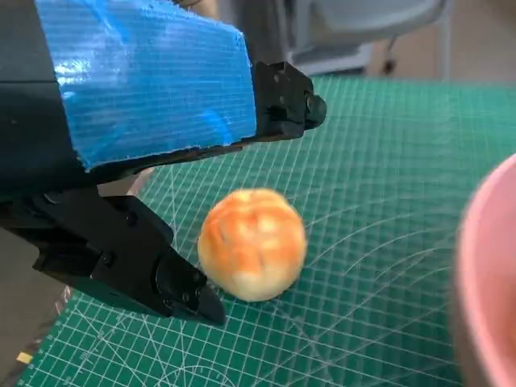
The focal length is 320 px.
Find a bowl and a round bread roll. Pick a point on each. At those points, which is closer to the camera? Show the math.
Bowl: pixel (487, 273), depth ~ 15.0 cm
Round bread roll: pixel (251, 243), depth ~ 19.3 cm
Depths: 15.0 < 19.3
Closer: bowl
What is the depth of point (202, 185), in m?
0.284
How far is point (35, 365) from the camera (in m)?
0.213
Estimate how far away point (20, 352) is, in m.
0.220
